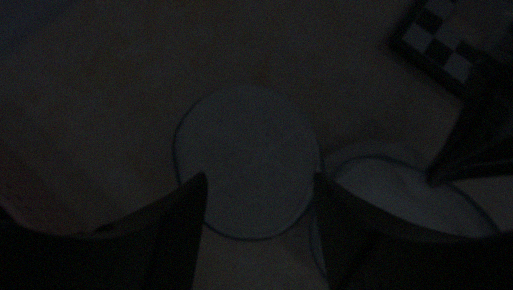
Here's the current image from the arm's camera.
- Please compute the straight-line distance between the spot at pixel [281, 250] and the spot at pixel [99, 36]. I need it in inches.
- About 14.4 inches
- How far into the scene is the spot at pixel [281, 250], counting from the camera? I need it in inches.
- About 12.4 inches
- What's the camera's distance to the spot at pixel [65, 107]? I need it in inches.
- About 12.7 inches
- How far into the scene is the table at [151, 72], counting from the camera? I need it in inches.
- About 13.5 inches
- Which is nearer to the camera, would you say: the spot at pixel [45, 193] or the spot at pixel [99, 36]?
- The spot at pixel [45, 193]
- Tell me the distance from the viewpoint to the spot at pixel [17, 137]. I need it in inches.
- About 12.2 inches
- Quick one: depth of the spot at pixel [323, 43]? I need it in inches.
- About 14.9 inches
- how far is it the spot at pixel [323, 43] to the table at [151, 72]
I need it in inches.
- About 9.6 inches
